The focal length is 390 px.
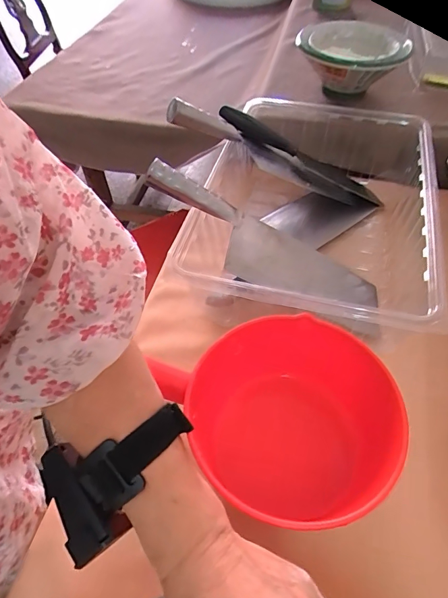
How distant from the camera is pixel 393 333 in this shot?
1.524ft

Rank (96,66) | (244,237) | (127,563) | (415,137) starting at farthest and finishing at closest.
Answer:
(96,66) > (415,137) > (244,237) > (127,563)

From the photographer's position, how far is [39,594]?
32.3cm

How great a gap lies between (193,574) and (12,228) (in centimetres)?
20.4

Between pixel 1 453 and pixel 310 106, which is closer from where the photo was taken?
pixel 1 453

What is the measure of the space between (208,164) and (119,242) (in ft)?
1.832

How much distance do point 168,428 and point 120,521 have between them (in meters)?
0.080

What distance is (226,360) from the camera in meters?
0.386

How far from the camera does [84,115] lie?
86.9cm

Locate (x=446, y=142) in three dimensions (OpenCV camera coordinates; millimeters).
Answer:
(332, -233, 583)

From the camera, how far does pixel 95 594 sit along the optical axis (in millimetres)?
322

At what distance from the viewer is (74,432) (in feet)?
0.753

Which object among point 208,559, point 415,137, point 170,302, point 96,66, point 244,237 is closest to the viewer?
point 208,559

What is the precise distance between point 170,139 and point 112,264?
61.3 cm

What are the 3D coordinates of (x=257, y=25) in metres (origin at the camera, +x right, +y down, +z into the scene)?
(0.091, -0.747, 1.070)

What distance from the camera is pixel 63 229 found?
219 millimetres

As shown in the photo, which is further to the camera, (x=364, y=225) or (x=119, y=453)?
(x=364, y=225)

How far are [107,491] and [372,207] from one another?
0.546 m

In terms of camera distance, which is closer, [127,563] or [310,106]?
[127,563]

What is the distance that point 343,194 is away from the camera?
595 mm

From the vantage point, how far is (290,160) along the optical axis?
0.583 metres

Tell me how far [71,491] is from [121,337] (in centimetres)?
11.8

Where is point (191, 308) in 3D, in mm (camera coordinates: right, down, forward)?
(-41, 12, 496)
